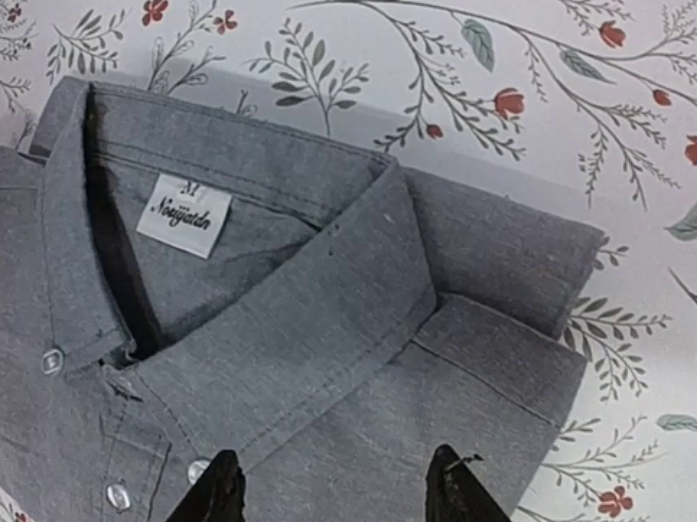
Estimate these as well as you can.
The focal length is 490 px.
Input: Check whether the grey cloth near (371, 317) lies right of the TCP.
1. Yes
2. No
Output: 1. Yes
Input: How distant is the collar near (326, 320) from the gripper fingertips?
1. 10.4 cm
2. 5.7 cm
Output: 2. 5.7 cm
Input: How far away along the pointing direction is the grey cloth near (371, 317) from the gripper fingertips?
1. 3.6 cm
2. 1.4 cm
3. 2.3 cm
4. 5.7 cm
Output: 4. 5.7 cm
